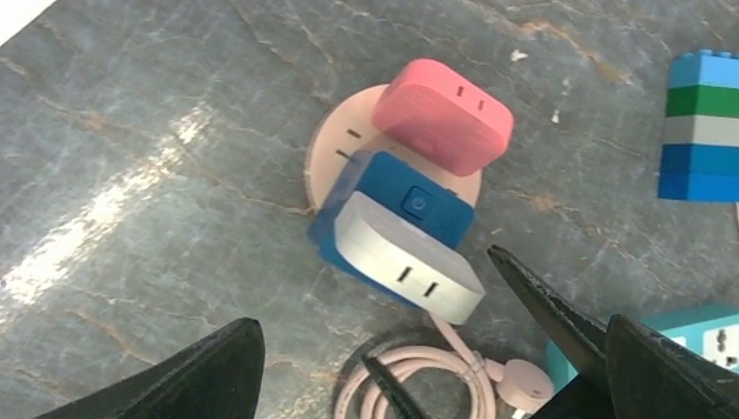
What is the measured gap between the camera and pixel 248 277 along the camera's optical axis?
361 millimetres

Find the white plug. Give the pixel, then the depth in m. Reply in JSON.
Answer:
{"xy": [408, 250], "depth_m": 0.231}

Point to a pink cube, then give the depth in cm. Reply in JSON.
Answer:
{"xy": [443, 113], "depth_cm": 30.0}

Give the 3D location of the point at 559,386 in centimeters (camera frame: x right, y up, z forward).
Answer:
(13.0, -12.1, 38.8)

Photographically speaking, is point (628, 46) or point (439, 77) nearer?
point (439, 77)

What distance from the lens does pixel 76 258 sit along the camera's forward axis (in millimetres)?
342

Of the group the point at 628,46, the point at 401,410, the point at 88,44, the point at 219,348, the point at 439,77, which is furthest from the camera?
the point at 628,46

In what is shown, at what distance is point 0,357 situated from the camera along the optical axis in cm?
33.9

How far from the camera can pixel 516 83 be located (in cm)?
38.5

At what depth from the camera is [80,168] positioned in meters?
0.34

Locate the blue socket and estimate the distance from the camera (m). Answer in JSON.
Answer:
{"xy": [410, 201], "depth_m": 0.283}

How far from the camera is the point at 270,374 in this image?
1.209 ft

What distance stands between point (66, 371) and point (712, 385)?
1.132 feet

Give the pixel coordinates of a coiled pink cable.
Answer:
(417, 400)

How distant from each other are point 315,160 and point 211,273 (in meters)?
0.09

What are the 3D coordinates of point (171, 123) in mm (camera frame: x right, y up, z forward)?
(-107, 46, 347)

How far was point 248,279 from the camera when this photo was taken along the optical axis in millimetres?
361

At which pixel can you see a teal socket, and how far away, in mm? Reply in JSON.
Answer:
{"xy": [723, 335], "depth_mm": 401}

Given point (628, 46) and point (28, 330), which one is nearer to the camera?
point (28, 330)

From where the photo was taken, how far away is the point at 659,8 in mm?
401

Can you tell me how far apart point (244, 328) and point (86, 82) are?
9.74 inches

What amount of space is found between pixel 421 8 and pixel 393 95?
95 mm
